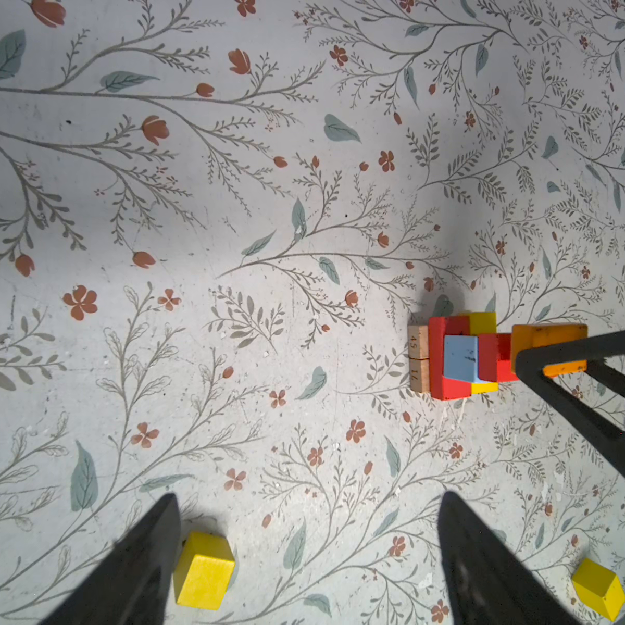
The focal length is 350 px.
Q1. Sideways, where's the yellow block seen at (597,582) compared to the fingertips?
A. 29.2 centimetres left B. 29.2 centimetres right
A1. B. 29.2 centimetres right

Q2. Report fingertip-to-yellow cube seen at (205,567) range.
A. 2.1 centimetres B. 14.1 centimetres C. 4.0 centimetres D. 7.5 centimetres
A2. B. 14.1 centimetres

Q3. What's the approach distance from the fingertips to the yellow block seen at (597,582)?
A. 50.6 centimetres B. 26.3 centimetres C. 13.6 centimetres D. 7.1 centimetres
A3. C. 13.6 centimetres

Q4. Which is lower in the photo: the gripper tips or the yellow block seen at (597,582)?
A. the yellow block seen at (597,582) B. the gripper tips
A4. A. the yellow block seen at (597,582)

